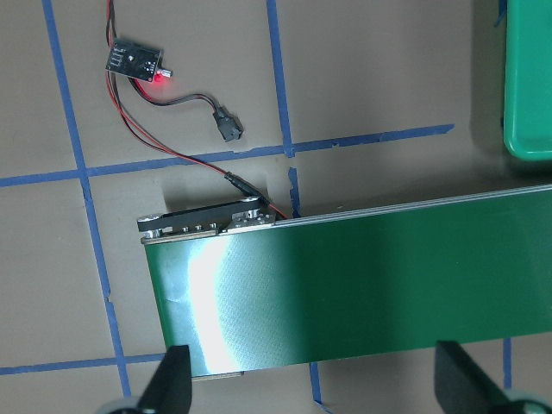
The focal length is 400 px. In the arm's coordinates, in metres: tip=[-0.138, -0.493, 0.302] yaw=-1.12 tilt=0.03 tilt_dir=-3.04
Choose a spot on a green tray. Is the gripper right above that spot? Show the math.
Green tray: at (528, 90)
Where the gripper would land: (295, 232)
Error right in the picture ≈ 0.258 m
Error up in the picture ≈ 0.141 m
Picture right, in the arm's axes = (cos(yaw), sin(yaw)) = (cos(-1.12), sin(-1.12)) = (0.436, -0.900)
Picture up, in the arm's axes = (-sin(yaw), cos(yaw)) = (0.900, 0.436)
Move = error right * picture right + error up * picture up = 0.258 * (0.436, -0.900) + 0.141 * (0.900, 0.436) = (0.239, -0.171) m
Target = tip + move = (-0.138, -0.493) + (0.239, -0.171) = (0.101, -0.664) m
Length of the move = sqrt(0.239^2 + (-0.171)^2) = 0.294 m
Lined up (within 0.02 m)? 0.294 >= 0.02, so no
